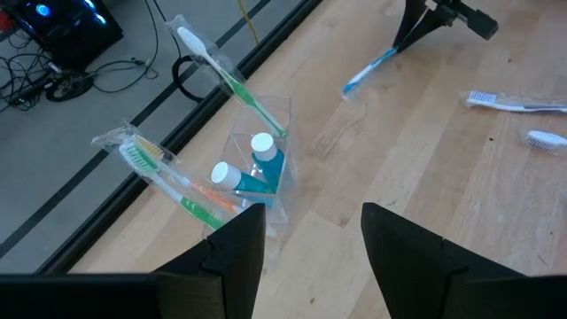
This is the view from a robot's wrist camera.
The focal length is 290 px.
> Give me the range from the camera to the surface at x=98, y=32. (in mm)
It's 2013 millimeters away.
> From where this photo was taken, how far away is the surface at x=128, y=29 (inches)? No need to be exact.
Estimated at 85 inches.
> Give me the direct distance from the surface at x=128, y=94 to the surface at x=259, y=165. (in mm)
Approximately 1824 millimeters.
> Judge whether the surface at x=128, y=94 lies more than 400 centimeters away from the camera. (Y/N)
N
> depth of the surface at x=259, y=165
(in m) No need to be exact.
0.29 meters or so.
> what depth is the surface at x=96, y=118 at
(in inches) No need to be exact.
I'd estimate 68 inches.
